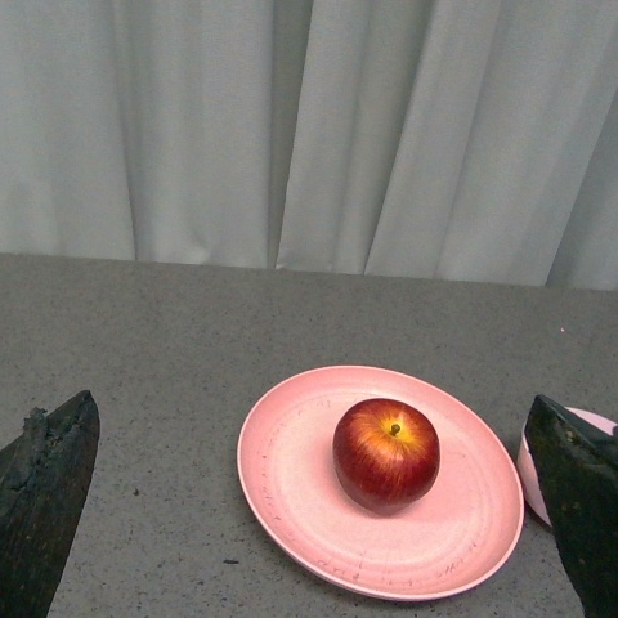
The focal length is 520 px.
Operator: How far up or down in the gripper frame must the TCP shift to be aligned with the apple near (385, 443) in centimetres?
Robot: Jog 19.6 centimetres down.
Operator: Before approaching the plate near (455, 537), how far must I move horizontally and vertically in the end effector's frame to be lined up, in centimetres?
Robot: Move 13.8 centimetres to the right and 27.1 centimetres down.
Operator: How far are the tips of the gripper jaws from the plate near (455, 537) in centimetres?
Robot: Around 35.0 centimetres, I'd say.
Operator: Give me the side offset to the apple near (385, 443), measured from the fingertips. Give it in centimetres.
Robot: 8.0 centimetres to the right, more or less.
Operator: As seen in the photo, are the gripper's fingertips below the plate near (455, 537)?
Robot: No.
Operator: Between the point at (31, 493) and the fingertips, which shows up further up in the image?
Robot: The fingertips are further up in the image.
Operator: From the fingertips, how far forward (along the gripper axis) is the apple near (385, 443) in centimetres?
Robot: Around 19.5 centimetres to go.
